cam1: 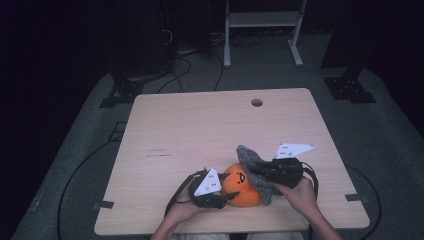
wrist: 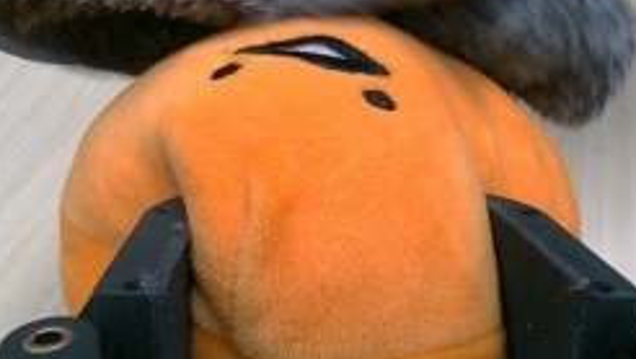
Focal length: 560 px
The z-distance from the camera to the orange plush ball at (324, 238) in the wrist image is 75 millimeters.
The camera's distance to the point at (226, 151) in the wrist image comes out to 82 millimeters.
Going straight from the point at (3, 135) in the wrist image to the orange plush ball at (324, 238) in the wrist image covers 267 millimeters.
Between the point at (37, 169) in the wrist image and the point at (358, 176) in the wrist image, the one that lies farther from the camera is the point at (37, 169) in the wrist image.
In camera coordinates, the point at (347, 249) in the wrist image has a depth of 75 millimeters.
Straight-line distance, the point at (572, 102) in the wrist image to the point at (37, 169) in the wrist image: 232 millimeters.
